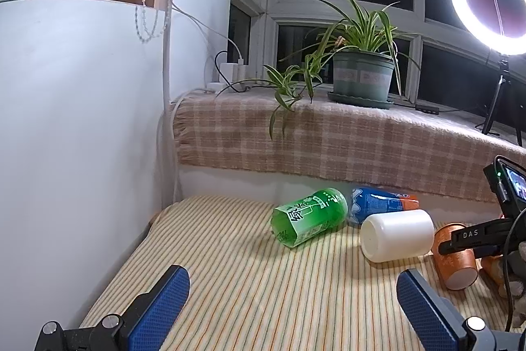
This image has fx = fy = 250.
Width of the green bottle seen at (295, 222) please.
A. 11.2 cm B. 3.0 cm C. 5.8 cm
C
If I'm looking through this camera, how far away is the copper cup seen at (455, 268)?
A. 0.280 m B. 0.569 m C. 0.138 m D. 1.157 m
A
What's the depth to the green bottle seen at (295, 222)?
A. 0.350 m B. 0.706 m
A
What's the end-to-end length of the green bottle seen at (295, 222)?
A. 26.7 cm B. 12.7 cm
B
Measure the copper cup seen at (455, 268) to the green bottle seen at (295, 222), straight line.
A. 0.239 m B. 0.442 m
A
